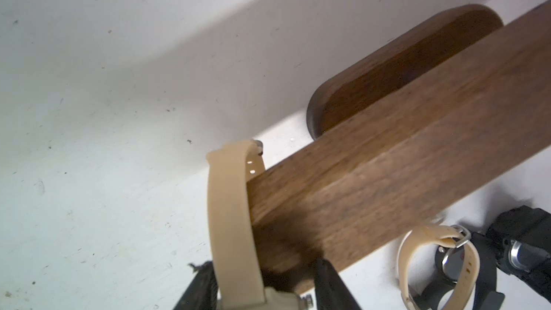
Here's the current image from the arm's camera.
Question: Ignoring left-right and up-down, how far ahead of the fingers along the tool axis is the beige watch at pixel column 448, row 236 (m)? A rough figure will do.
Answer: That'd be 0.07 metres.

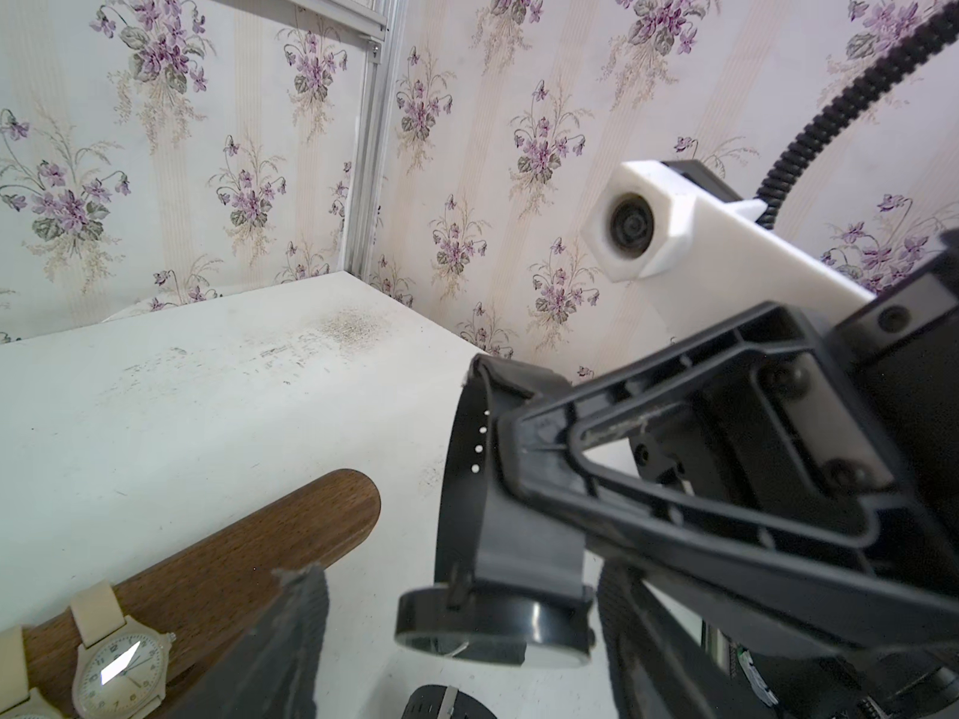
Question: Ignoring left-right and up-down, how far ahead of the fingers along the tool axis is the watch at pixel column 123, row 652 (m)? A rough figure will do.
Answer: That'd be 0.04 metres.

